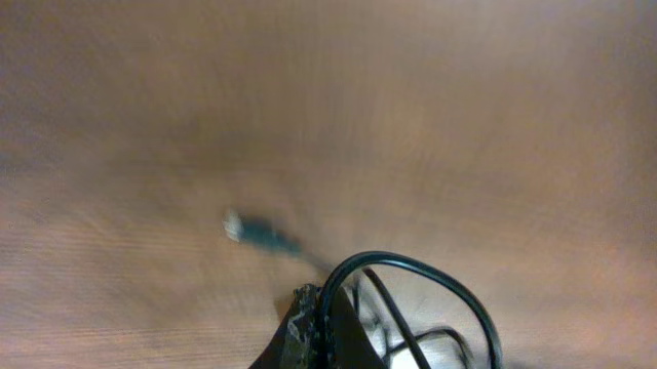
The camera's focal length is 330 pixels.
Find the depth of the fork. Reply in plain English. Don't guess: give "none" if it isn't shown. none
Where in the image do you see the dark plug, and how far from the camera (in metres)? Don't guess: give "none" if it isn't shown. (252, 231), 0.197 m
